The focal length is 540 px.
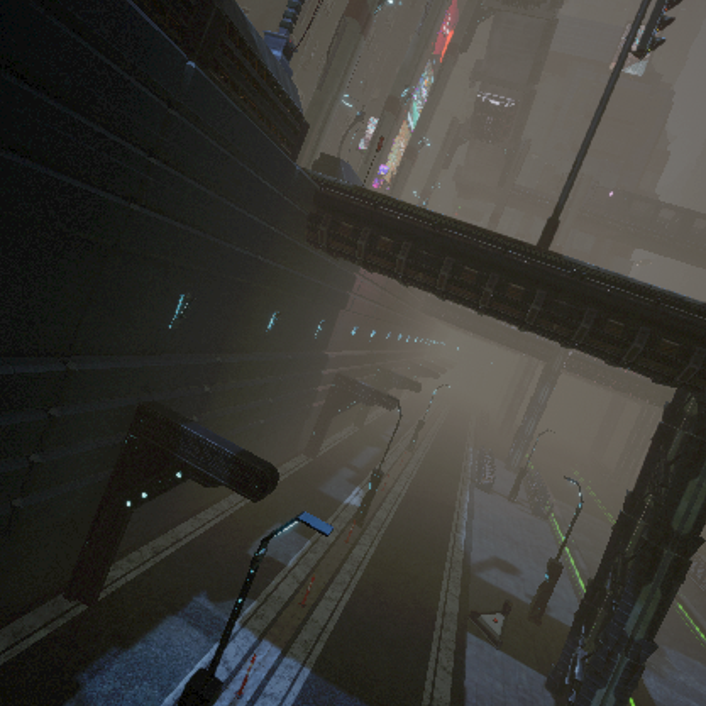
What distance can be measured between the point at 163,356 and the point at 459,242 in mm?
8803

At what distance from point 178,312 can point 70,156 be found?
535 cm

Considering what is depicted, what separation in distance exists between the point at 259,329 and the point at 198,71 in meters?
9.51

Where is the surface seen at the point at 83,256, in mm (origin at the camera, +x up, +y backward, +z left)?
(1697, -8997, 4728)

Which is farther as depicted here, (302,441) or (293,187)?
(302,441)

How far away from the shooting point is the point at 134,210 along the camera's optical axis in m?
9.46

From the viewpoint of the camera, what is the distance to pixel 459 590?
74.3 feet

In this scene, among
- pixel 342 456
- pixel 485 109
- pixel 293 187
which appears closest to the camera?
pixel 293 187

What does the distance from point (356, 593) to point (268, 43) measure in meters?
17.3

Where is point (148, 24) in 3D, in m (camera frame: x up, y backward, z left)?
(5.17, -7.81, 3.23)

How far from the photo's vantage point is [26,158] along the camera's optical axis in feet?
23.4

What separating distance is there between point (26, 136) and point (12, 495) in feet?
21.2

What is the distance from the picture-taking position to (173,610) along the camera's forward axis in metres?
14.1

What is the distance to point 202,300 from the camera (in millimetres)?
13475

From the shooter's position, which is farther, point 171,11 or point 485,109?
point 485,109

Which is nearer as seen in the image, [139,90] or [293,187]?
[139,90]

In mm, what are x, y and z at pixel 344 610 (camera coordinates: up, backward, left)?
(-7838, -17636, 363)

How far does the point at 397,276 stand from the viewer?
55.7 feet

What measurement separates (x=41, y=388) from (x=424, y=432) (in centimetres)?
4386

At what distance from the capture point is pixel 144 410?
12289 mm

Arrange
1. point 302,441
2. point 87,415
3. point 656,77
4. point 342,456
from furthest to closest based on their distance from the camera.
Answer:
point 656,77, point 342,456, point 302,441, point 87,415

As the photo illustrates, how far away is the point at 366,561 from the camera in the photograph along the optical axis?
21.5 m

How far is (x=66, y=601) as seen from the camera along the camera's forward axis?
12.7 meters
